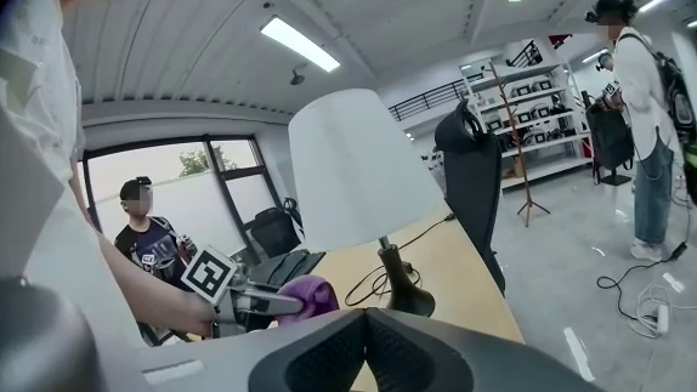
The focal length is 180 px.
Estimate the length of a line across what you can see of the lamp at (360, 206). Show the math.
True span: about 16.7 cm
Edges: (303, 215), (441, 194)
Apparent span = sqrt((441 - 303)^2 + (215 - 194)^2) = 140 px
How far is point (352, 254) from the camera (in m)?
0.709
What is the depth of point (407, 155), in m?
0.203
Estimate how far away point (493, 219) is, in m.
0.492
